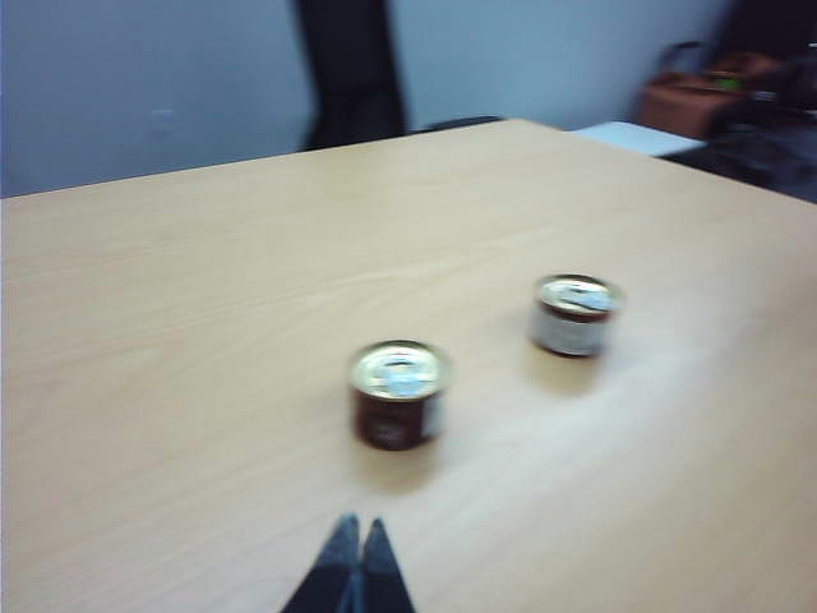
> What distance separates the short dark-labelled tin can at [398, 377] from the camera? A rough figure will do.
About 31cm
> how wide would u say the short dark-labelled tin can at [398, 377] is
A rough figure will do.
About 5cm
